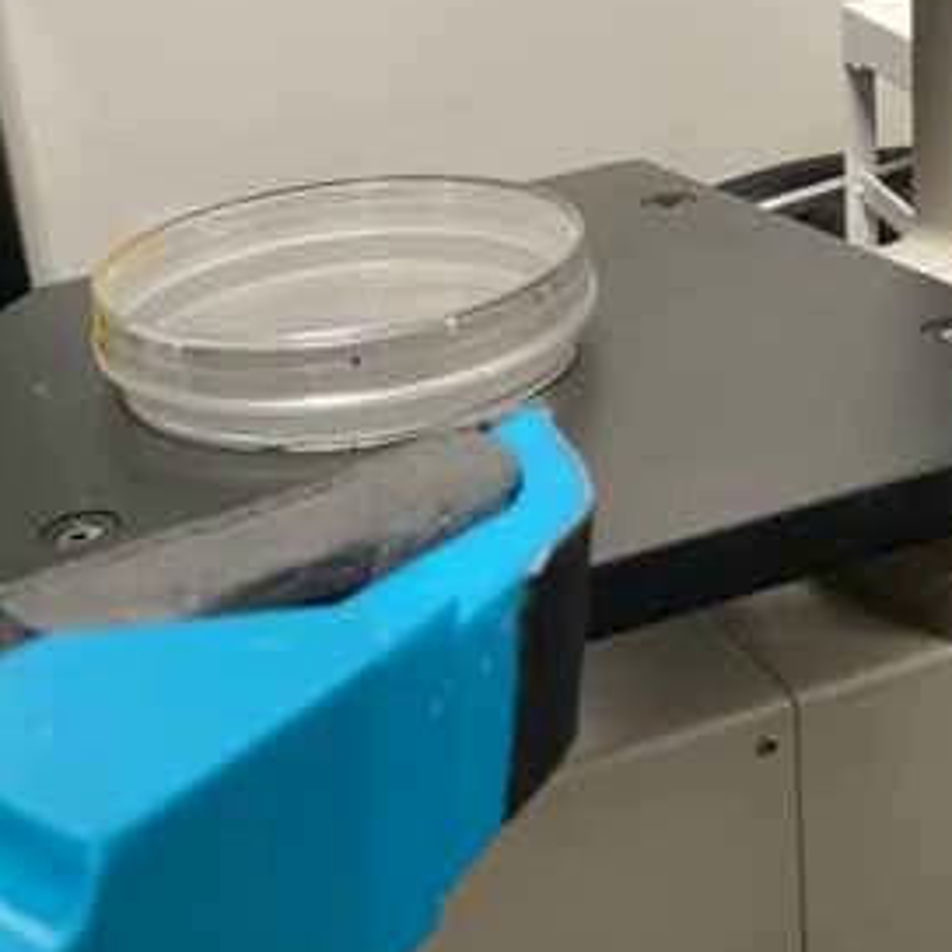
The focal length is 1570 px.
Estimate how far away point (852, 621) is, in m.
0.30
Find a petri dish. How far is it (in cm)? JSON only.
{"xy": [358, 348], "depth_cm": 26.8}
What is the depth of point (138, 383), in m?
0.28
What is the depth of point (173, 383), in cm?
27.9
